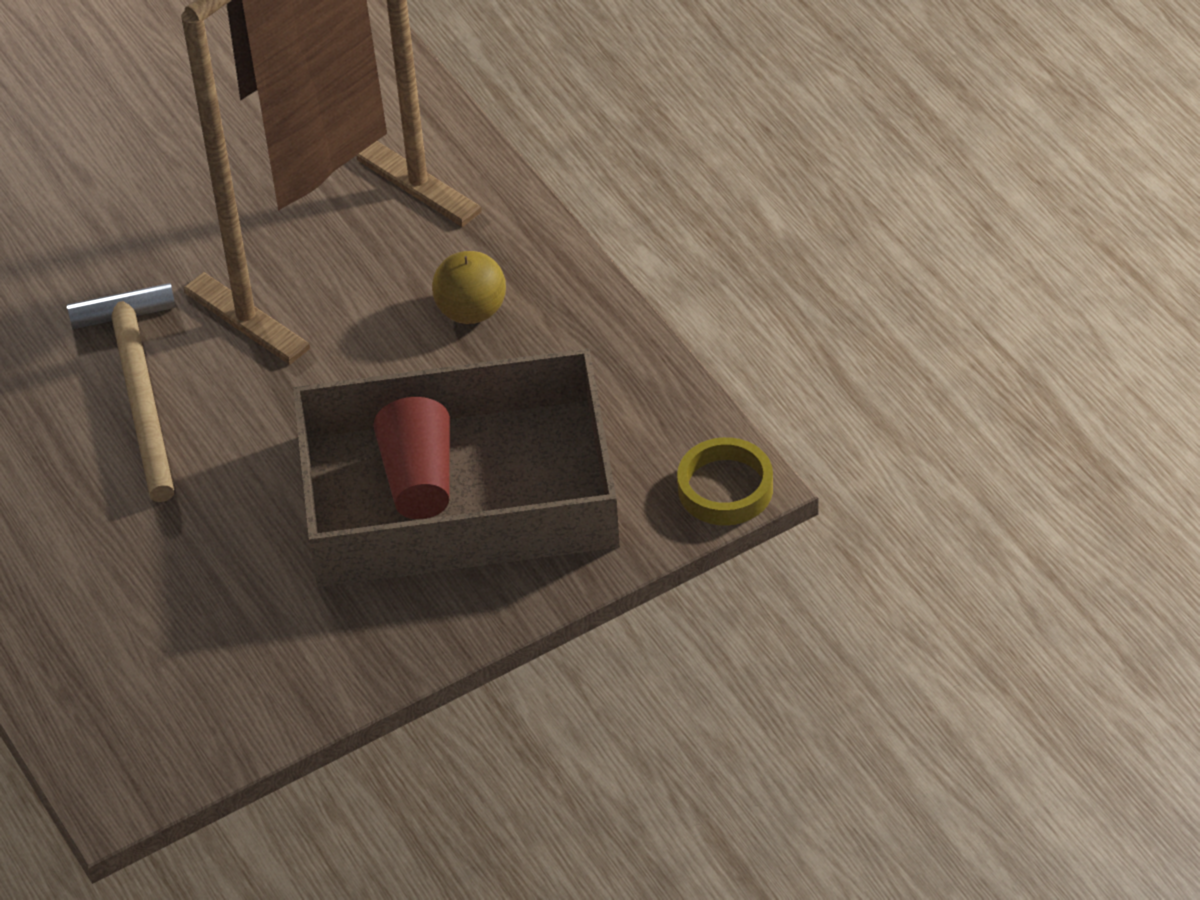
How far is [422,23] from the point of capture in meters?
4.955

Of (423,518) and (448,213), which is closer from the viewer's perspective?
(423,518)

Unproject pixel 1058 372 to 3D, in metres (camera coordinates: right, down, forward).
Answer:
(0.582, -0.098, 4.471)

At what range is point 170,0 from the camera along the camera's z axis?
403.0 cm

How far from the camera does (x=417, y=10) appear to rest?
497.3 cm

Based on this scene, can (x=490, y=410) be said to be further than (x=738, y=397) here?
No

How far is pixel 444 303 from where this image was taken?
143.33 inches

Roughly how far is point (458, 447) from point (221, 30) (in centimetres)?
70.0

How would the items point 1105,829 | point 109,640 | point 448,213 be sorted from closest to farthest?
1. point 109,640
2. point 448,213
3. point 1105,829

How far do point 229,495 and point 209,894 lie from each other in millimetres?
664

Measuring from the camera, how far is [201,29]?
3374mm

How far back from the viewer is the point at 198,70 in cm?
340.9

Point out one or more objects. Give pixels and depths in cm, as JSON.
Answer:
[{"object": "hammer", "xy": [135, 371], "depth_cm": 362.2}, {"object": "cup", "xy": [416, 455], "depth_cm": 346.8}]

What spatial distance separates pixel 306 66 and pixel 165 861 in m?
1.025

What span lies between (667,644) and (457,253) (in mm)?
747

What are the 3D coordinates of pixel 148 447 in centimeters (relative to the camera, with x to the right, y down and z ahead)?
(-45.5, -0.3, 355.3)

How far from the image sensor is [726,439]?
11.568ft

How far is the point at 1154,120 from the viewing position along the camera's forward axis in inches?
187.40
